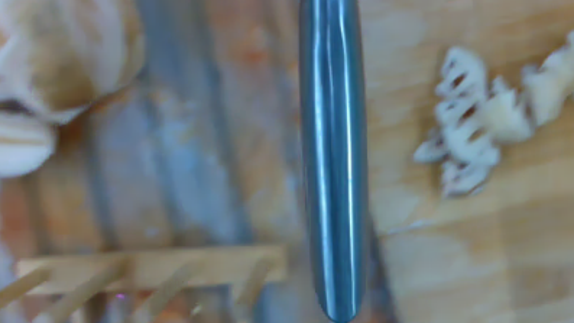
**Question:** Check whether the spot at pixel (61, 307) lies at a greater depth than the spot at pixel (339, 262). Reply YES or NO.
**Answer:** YES

